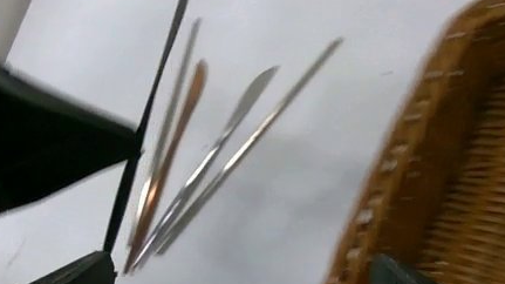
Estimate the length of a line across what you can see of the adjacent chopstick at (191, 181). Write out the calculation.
True span ~ 21.4 cm
Opposite edges: (133, 268), (269, 68)
Span in the image = sqrt((269 - 133)**2 + (268 - 68)**2) = 242 px
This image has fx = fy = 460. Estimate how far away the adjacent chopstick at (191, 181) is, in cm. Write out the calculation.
Depth = focal length * true span / span in the image = 460 * 21.4 / 242 = 40.7 cm
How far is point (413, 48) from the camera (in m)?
0.312
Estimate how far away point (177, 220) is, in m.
0.402
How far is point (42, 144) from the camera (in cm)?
23.8
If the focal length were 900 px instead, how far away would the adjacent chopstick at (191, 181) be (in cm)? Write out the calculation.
Depth = focal length * true span / span in the image = 900 * 21.4 / 242 = 79.6 cm
